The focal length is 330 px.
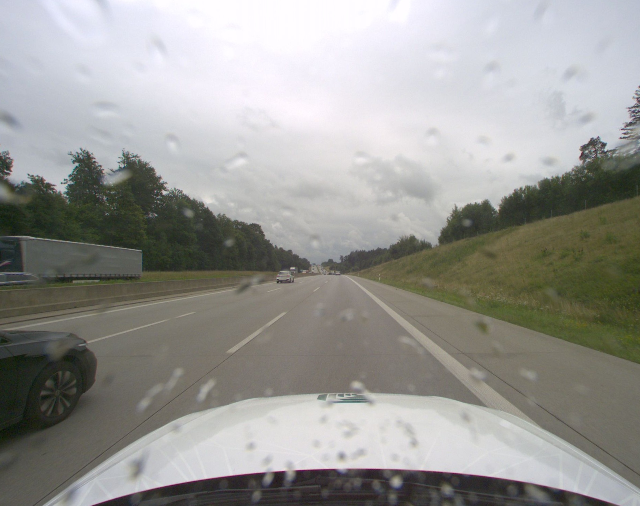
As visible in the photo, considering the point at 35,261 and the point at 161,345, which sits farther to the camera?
the point at 35,261

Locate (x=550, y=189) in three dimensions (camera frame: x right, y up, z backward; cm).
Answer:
(3772, 1026, -5224)

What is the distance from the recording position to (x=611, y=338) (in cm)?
610

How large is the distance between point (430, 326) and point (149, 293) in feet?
56.7

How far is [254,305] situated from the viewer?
14643mm

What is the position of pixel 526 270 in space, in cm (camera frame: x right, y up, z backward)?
(1298, -107, -1991)

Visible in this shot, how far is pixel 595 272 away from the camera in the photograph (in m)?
14.2

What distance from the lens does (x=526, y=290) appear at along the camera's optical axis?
1642cm

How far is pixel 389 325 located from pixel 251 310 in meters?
6.20

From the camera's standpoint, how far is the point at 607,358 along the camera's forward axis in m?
5.14

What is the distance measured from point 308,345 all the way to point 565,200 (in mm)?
61375

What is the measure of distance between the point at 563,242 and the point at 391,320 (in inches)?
786

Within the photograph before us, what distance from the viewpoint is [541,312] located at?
11.2m

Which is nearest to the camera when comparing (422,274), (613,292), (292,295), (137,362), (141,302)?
(137,362)

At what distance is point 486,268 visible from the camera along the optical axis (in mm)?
26592

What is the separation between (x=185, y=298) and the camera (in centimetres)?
1973

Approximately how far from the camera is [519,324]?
8505 mm

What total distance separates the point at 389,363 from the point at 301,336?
286cm

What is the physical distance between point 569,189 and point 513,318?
1950 inches

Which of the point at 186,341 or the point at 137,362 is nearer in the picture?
the point at 137,362

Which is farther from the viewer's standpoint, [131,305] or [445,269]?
[445,269]

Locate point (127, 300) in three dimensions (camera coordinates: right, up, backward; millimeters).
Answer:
(-10055, -2498, -17940)

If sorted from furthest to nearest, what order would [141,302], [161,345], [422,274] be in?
[422,274] → [141,302] → [161,345]
